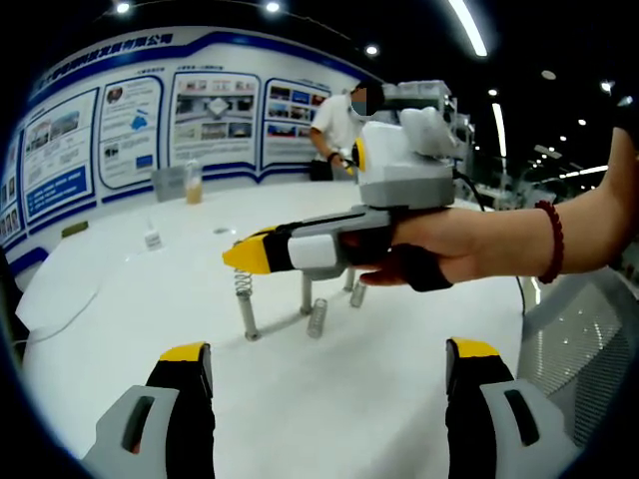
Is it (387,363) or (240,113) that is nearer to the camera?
(387,363)

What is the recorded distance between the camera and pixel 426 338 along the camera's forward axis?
0.207 m

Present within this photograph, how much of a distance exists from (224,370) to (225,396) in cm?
2.9

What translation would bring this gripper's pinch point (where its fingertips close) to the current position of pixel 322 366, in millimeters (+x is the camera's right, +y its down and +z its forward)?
(-5, 57, 60)

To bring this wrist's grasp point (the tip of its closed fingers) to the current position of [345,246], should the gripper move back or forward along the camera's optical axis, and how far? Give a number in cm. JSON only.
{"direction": "forward", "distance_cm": 2.5}

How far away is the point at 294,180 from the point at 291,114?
84.7 centimetres

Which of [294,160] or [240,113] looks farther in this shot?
[294,160]

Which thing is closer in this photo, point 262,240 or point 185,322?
point 262,240

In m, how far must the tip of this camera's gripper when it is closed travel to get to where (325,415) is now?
0.079

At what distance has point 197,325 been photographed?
0.202 meters

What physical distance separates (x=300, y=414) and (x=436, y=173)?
0.205 meters

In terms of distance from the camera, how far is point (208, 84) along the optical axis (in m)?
1.389

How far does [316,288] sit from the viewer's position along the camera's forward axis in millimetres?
293

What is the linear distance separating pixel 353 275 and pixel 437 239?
169 millimetres

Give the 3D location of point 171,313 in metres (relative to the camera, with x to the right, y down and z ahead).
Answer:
(-0.197, 0.089, 0.208)

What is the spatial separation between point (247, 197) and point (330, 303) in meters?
0.726

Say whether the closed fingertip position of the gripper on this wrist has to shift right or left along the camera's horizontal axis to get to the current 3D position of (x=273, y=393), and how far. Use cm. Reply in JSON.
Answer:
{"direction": "left", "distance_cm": 4.7}

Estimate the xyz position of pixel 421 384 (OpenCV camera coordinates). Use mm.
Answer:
(91, 132, 151)

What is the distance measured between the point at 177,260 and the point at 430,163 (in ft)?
1.351

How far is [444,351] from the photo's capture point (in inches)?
7.29

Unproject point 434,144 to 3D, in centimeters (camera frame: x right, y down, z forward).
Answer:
(7.0, -6.4, 11.1)

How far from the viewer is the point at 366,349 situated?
19.7 centimetres

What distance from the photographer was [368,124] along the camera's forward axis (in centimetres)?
12.6

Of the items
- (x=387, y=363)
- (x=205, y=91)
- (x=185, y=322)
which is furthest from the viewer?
(x=205, y=91)

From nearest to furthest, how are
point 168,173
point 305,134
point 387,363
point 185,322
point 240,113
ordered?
point 387,363 → point 185,322 → point 168,173 → point 240,113 → point 305,134

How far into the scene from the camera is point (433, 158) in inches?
4.86

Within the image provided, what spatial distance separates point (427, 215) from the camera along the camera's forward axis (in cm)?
13.1
